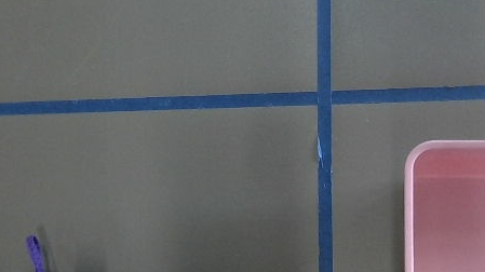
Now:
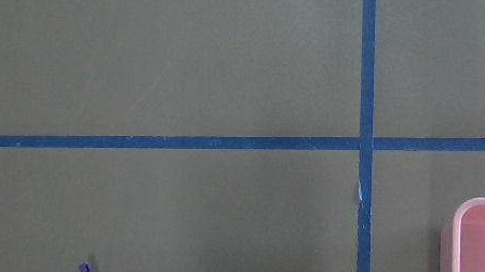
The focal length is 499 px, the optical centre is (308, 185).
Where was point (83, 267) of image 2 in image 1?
[31, 239]
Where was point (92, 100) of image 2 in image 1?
[34, 64]
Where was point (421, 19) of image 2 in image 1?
out of view
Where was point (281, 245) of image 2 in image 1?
[238, 208]
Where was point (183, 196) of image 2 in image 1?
[133, 162]
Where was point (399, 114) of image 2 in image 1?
[358, 65]
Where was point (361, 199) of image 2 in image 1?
[320, 156]
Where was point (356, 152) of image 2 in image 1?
[315, 108]
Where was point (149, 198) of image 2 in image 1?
[98, 164]
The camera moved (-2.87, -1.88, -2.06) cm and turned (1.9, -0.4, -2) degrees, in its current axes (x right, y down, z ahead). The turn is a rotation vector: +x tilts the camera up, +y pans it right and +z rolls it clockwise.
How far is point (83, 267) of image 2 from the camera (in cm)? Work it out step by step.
In image 1: (31, 239)
Lens distortion: small
With the camera's turn undone = (31, 239) rotated by (-1.9, 0.4, 2) degrees = (32, 246)
Shift in x = 32 − 83 = -51 px
Pixels from centre = 32 − 308 = -276 px
Depth = (focal length × move right − pixels from centre × move ahead) ÷ shift = (499 × (-2.87) − (-276) × (-2.06)) ÷ (-51) = (-1432.13 − 568.56) ÷ (-51) = -2000.69 ÷ (-51) = 39.2 cm
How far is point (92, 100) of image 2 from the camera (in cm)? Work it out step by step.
In image 1: (34, 64)
Lens distortion: small
With the camera's turn undone = (34, 64) rotated by (-1.9, 0.4, 2) degrees = (45, 73)
Shift in x = 45 − 92 = -47 px
Pixels from centre = 45 − 308 = -263 px
Depth = (focal length × move right − pixels from centre × move ahead) ÷ shift = (499 × (-2.87) − (-263) × (-2.06)) ÷ (-47) = (-1432.13 − 541.78) ÷ (-47) = -1973.91 ÷ (-47) = 42.0 cm
